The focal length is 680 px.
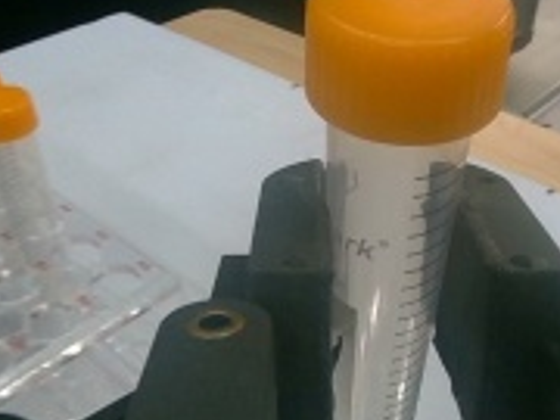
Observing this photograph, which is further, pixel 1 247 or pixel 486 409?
pixel 1 247

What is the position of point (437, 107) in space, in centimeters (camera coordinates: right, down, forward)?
(1.4, -0.9, 6.0)

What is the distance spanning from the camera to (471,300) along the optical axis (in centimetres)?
7.9

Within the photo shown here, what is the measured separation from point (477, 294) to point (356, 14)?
3.6cm

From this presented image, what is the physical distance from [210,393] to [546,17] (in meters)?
2.680

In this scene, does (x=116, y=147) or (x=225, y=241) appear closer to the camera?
(x=225, y=241)

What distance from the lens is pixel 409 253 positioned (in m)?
0.073

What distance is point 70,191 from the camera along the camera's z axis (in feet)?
1.292

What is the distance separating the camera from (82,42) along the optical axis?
0.555m

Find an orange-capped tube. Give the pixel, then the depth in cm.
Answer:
(399, 228), 7.0 cm

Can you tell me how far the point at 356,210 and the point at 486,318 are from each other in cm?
2.0

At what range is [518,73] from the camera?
2.071m

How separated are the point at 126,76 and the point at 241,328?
462mm

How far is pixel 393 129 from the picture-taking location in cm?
6.0

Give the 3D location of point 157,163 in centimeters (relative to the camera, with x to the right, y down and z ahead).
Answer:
(-7.3, -2.8, 41.6)

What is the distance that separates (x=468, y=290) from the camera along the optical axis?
7.9 cm

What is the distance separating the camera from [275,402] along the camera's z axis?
0.061 m

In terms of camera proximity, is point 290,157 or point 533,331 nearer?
point 533,331
